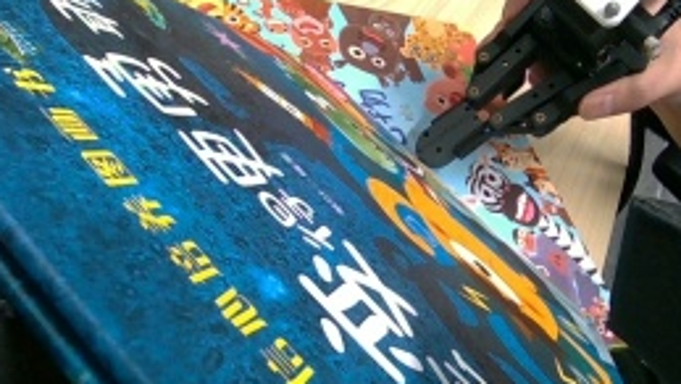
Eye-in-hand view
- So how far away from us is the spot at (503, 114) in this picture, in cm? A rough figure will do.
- 32 cm
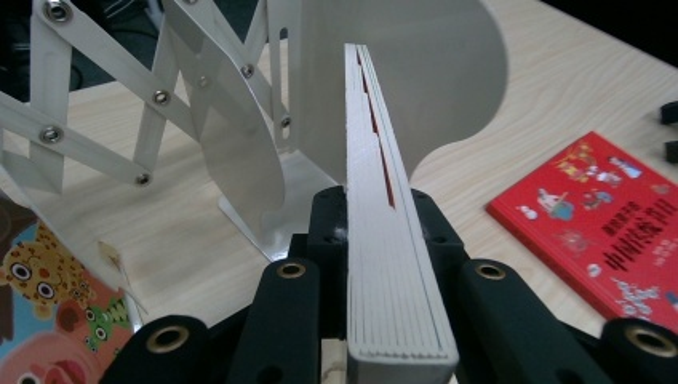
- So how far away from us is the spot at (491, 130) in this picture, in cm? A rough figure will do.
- 36 cm
